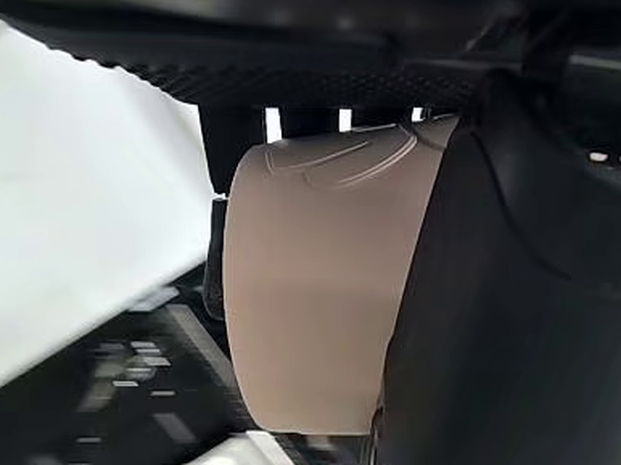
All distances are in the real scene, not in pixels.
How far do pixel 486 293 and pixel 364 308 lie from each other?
44 mm

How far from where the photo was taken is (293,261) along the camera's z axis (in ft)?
0.369

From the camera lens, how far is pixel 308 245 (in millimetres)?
113

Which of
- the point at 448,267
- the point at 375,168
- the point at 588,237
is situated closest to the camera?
the point at 588,237

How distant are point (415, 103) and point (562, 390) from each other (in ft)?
0.191

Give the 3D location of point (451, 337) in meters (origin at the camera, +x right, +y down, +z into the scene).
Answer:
(0.023, 0.017, 0.078)

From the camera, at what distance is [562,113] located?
59mm

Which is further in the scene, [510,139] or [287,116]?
[287,116]

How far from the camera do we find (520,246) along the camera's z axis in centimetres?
6.2

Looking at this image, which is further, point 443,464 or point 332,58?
point 443,464

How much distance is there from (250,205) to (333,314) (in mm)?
32

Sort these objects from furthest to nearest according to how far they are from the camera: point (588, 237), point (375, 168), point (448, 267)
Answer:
point (375, 168) → point (448, 267) → point (588, 237)

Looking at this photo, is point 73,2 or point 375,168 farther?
point 375,168

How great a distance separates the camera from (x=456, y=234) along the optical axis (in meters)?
0.075

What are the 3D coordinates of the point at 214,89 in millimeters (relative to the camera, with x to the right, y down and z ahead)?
(-18, -27, 92)

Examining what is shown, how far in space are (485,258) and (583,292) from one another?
0.013m

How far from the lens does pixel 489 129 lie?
0.066m

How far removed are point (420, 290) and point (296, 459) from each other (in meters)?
0.634

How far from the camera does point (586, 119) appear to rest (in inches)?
2.36

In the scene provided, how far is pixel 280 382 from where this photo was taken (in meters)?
0.119

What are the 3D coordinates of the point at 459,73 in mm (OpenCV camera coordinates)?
(23, -24, 71)

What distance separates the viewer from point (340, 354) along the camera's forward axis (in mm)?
113
